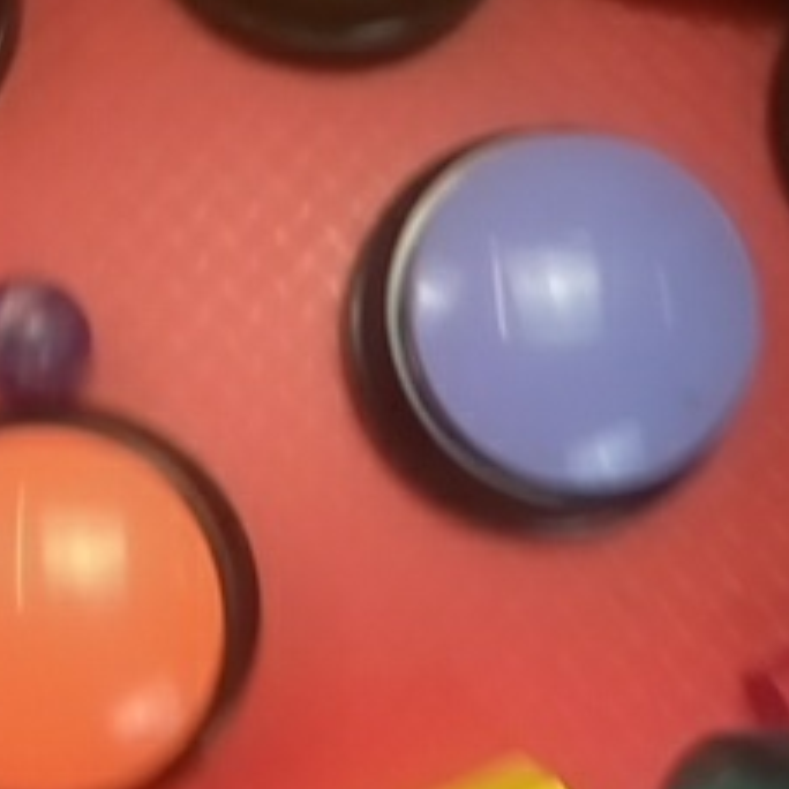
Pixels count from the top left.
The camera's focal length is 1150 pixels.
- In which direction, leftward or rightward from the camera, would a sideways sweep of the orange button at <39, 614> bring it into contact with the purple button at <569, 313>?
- rightward
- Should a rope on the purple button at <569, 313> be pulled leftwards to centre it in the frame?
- yes
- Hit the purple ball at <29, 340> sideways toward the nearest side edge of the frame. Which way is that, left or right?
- left
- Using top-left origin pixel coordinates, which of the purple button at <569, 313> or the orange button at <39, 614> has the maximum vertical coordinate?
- the orange button
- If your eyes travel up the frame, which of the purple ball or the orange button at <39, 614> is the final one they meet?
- the purple ball
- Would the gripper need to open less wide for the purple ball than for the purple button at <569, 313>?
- yes
